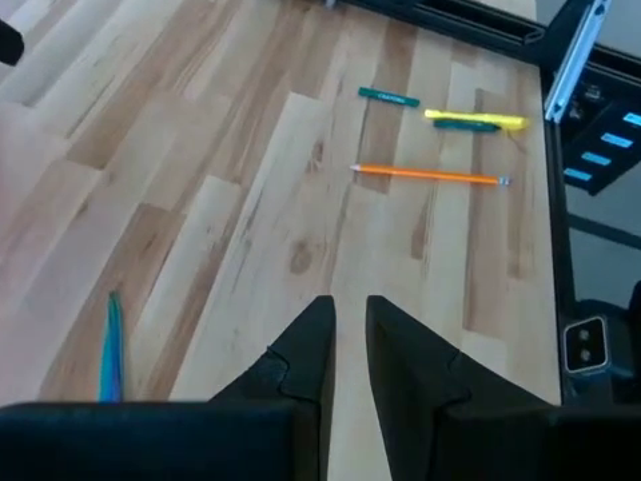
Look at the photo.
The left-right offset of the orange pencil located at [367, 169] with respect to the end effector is 4.4cm right.
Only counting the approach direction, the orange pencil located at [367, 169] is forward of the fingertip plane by 35.9cm.
